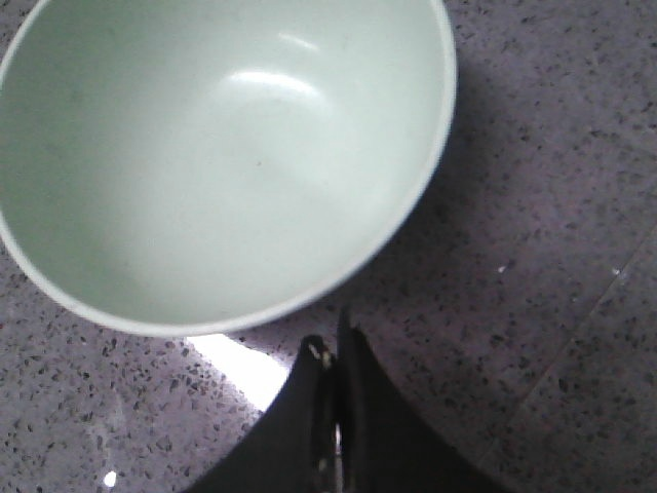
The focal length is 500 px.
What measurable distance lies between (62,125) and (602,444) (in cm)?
18.3

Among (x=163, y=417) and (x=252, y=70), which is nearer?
(x=163, y=417)

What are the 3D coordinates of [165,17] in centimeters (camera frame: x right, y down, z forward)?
(-5.7, -7.5, 17.4)

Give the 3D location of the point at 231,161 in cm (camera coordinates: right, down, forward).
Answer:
(-3.6, -2.7, 18.2)

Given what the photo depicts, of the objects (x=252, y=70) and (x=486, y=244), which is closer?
(x=486, y=244)

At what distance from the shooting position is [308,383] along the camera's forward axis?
0.090 m

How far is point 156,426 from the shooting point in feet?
0.535

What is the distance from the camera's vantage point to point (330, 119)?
0.177 meters

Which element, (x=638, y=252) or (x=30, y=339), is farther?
(x=30, y=339)

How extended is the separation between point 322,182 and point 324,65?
0.042 metres

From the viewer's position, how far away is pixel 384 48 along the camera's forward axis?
0.154 metres

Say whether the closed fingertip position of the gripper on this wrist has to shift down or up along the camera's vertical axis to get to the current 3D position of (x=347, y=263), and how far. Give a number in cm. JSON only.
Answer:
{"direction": "up", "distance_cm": 2.6}

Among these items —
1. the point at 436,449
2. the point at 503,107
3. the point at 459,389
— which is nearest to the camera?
the point at 436,449

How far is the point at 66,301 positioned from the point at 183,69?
0.100m

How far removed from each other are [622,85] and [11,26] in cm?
25.3

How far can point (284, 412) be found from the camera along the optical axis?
0.267 feet

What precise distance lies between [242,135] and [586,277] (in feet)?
0.406

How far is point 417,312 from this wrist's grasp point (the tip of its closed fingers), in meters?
0.048

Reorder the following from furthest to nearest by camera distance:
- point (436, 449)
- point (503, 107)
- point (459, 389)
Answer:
1. point (503, 107)
2. point (459, 389)
3. point (436, 449)

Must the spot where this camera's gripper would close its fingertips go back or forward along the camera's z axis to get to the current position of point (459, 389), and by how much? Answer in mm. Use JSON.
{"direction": "forward", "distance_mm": 32}

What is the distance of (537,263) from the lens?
0.155 meters

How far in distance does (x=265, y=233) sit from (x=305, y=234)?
0.047 ft

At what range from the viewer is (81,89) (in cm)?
16.3

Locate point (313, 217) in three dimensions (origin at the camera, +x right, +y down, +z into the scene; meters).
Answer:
(-0.006, -0.006, 0.169)

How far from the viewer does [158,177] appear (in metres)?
0.180

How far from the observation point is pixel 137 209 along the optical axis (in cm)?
17.3

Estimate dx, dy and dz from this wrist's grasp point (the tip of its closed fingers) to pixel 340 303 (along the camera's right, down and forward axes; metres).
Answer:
(0.002, -0.010, 0.046)
